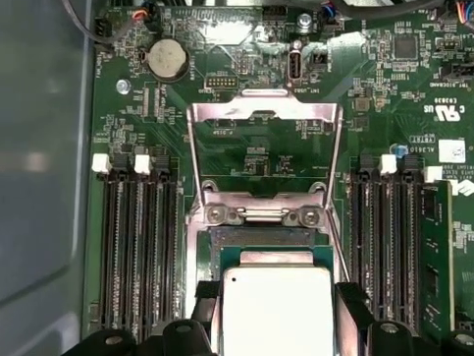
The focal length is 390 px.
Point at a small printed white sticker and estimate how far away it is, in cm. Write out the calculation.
Position in the image: (451, 149)
Endpoints: (439, 151), (464, 151)
Apparent size = 464 − 439 = 25 px
Physical size ≈ 1.3 cm
Depth = focal length × physical size / apparent size = 390 × 1.3 / 25 = 20.3 cm
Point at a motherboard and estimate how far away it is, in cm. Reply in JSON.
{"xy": [395, 145], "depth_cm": 19.6}
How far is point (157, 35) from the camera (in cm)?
20.6
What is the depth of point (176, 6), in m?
0.208
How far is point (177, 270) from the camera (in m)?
0.194
